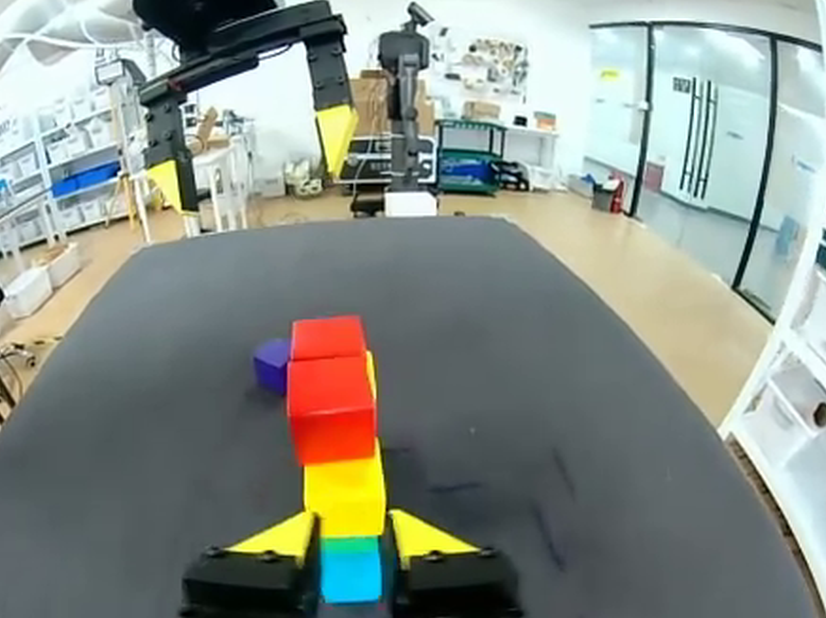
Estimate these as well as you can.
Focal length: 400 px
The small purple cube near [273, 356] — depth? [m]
0.306m from the camera.
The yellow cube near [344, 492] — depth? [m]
0.142m from the camera.
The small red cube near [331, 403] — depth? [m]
0.137m from the camera.
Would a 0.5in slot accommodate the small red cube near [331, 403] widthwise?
nope
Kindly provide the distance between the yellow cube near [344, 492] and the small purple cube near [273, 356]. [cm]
It's about 18.5cm.
